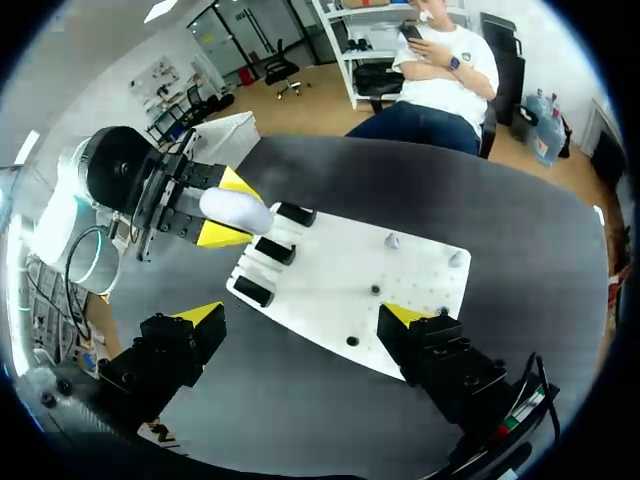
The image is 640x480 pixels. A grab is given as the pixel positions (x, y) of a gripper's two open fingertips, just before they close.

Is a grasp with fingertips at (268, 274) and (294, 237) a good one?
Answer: Yes

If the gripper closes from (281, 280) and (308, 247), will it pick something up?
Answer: No

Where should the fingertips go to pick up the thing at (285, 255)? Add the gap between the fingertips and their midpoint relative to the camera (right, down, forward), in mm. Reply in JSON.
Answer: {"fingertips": [[268, 267], [287, 240]], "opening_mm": 46, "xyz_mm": [-41, 28, 285]}

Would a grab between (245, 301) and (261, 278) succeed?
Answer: Yes

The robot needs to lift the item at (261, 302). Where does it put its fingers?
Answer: [[248, 306], [264, 278]]

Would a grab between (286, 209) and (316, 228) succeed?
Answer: No

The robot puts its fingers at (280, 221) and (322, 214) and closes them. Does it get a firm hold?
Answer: No

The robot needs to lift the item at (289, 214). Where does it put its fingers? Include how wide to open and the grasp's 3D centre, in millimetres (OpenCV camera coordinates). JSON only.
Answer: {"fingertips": [[295, 242], [302, 196]], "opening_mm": 78, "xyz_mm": [-13, -21, 301]}

